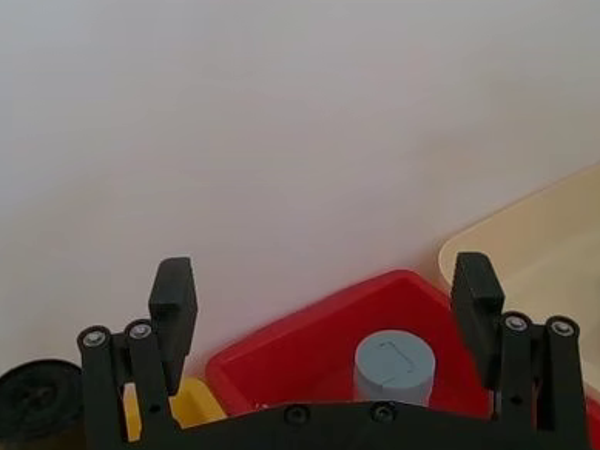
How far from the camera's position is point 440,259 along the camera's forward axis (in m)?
0.470

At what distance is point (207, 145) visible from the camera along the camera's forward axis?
344mm

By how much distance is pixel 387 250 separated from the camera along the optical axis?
18.41 inches

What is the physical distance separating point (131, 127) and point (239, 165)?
2.81 inches

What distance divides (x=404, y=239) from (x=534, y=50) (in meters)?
0.176

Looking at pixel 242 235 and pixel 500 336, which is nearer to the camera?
pixel 500 336

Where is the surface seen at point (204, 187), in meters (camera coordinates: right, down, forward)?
(-0.056, -0.022, 0.355)

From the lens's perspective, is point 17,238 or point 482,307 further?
point 17,238

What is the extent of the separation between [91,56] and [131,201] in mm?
82

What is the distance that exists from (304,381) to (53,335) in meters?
0.185

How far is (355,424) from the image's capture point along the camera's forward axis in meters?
0.112

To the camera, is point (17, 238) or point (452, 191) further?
point (452, 191)

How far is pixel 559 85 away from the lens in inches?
19.40

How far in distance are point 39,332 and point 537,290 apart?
1.321 ft

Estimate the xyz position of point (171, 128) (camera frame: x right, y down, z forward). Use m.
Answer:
(-0.069, -0.052, 0.328)

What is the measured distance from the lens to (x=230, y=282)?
1.305 ft

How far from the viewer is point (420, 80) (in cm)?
40.9

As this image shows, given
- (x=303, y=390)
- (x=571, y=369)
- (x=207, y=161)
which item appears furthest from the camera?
(x=303, y=390)

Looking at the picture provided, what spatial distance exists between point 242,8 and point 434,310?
9.91 inches

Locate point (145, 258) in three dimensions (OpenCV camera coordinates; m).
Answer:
(-0.089, 0.019, 0.355)

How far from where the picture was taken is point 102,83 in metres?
0.298

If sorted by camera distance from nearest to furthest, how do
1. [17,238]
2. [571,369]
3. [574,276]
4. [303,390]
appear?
1. [571,369]
2. [17,238]
3. [303,390]
4. [574,276]

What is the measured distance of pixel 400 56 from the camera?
1.278 ft
